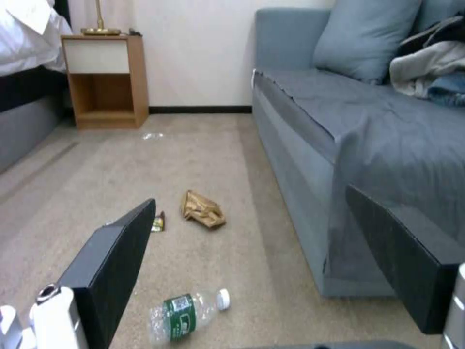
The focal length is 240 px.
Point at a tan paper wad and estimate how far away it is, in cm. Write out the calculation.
Pixel: (201, 210)
Opposite edges: (182, 201), (224, 223)
Span in pixels = √((224 − 182)² + (223 − 201)²) = 47 px
True span ≈ 16.1 cm
Depth = focal length × true span / span in pixels = 240 × 16.1 / 47 = 82.2 cm
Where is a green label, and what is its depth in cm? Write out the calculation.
Pixel: (186, 312)
Opposite edges: (170, 319), (194, 314)
Span in pixels = √((194 − 170)² + (319 − 314)²) = 25 px
True span ≈ 4.9 cm
Depth = focal length × true span / span in pixels = 240 × 4.9 / 25 = 47.0 cm
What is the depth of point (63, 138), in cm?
141.0
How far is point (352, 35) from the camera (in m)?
1.173
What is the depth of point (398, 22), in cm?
101.7
